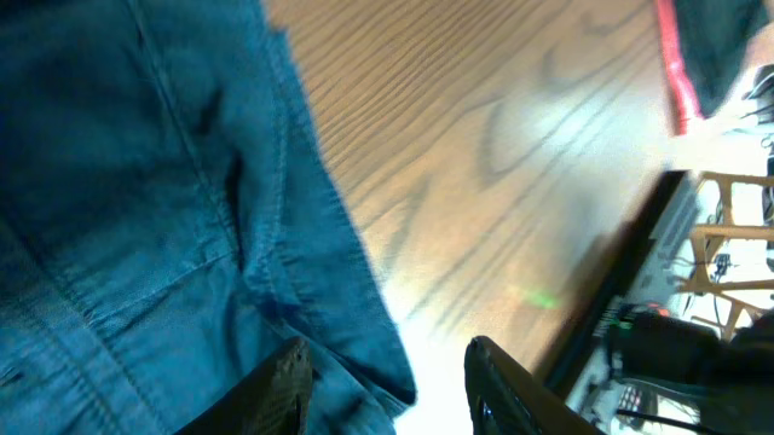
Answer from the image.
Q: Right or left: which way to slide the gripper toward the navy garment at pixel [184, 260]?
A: Left.
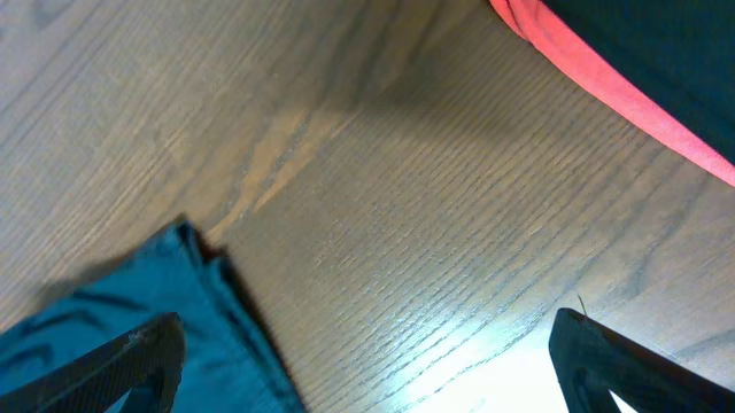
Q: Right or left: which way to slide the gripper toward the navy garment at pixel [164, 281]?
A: Left.
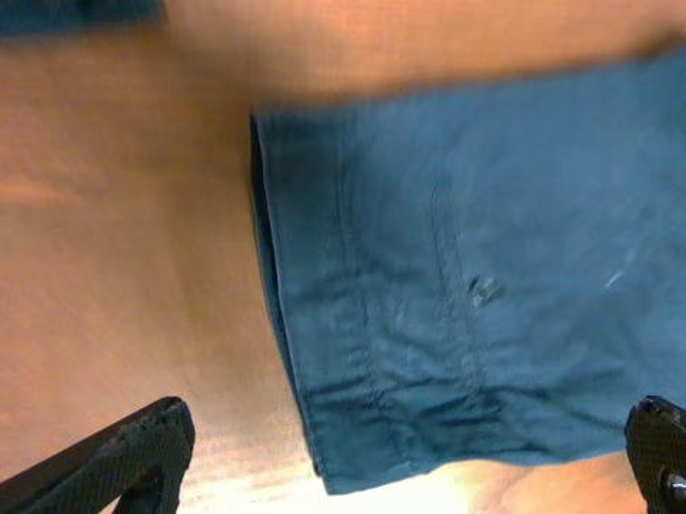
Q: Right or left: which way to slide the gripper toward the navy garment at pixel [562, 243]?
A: Right.
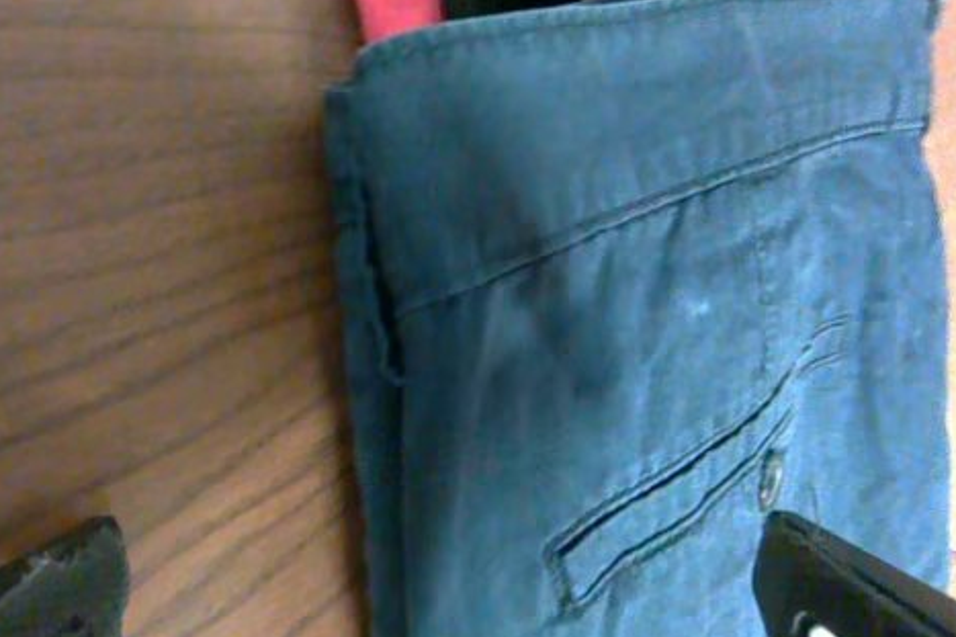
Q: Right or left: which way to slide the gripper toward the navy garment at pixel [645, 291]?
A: Right.
